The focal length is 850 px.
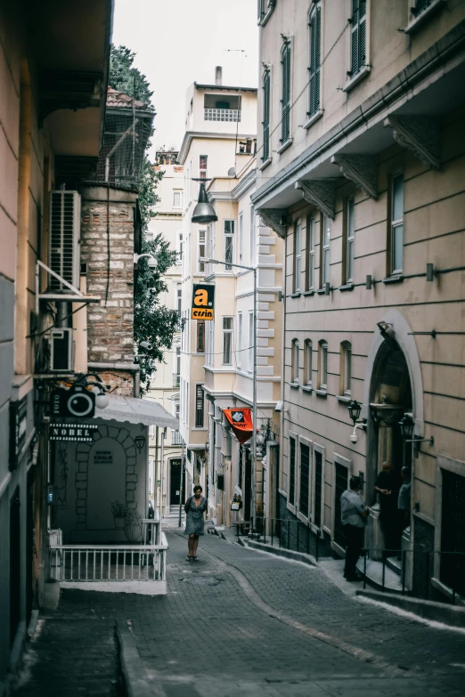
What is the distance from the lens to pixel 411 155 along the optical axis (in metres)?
14.0

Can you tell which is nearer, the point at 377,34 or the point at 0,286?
the point at 0,286

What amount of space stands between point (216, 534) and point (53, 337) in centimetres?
1937

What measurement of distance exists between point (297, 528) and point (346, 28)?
12.7 m

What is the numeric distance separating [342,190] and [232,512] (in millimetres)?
19893

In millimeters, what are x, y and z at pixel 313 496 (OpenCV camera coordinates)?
(2004, 3676, 21062)

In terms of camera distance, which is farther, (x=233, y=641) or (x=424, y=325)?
(x=424, y=325)

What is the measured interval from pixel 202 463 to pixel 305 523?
23.7 metres

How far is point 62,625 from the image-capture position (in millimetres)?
11141

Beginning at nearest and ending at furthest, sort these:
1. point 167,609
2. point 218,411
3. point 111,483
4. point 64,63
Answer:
1. point 64,63
2. point 167,609
3. point 111,483
4. point 218,411

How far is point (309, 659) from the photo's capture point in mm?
9258

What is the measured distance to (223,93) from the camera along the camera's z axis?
158ft

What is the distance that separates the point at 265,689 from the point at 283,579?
8391mm

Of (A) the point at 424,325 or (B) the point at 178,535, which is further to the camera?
(B) the point at 178,535

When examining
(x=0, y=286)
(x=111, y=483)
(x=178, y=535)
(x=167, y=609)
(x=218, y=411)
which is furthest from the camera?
(x=218, y=411)

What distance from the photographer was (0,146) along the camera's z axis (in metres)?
6.76

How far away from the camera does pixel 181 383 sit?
170ft

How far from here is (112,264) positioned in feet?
67.7

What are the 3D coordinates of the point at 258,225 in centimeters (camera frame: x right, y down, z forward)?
(91, -426, 2936)

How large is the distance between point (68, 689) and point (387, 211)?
1045 centimetres

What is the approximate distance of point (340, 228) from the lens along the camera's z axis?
18.7 m

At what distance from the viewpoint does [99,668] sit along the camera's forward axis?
875cm

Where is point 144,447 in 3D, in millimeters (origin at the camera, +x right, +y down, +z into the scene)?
(-1788, 2015, 17266)
